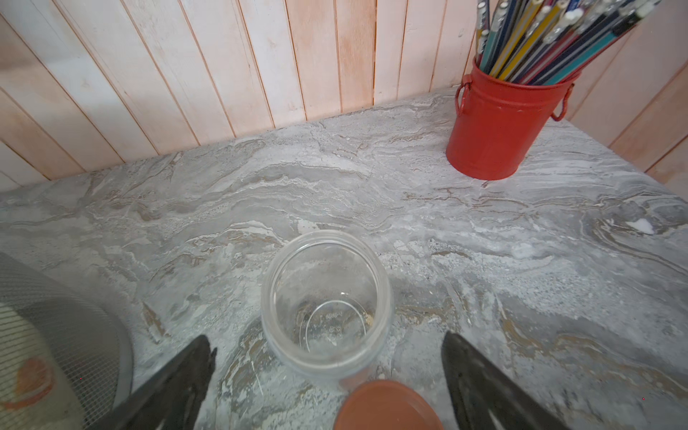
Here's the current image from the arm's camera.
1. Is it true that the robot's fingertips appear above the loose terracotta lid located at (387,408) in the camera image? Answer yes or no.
Yes
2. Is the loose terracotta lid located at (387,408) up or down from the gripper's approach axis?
down
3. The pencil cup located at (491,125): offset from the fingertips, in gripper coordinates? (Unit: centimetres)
right by 17.8, then up by 4.9, then forward by 21.9
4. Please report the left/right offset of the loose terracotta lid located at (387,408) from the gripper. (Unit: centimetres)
right by 4.2
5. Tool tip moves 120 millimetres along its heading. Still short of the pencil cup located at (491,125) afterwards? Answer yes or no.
Yes
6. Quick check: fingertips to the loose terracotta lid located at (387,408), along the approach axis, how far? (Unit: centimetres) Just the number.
3.6
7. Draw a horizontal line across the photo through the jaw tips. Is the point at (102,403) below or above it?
Below
